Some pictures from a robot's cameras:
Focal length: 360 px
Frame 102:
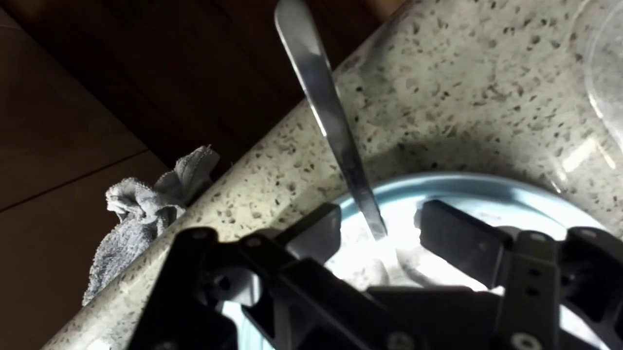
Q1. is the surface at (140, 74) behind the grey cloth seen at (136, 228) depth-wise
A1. yes

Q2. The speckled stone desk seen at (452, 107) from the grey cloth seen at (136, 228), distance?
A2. 23.7 cm

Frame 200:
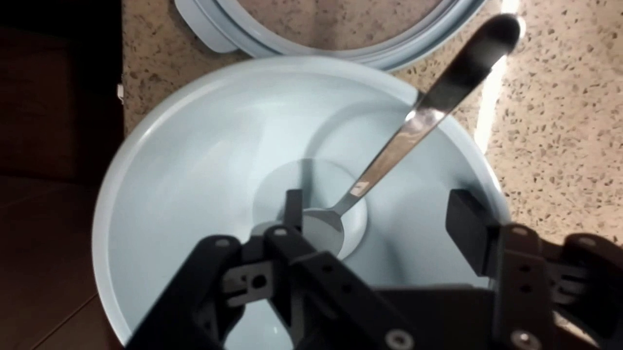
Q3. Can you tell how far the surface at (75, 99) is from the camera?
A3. 104.4 cm

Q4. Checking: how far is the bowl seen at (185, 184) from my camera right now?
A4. 19.0 cm

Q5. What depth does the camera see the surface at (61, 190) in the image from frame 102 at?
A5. 63.7 cm

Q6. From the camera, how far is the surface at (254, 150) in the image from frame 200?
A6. 20.2 cm

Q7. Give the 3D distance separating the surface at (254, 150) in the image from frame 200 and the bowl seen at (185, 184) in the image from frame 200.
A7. 4.1 cm

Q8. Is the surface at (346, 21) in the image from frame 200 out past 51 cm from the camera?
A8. no

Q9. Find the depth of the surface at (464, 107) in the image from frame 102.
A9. 15.1 cm

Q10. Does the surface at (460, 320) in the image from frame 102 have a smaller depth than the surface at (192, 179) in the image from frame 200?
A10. yes

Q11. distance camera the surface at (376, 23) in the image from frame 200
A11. 20.8 cm

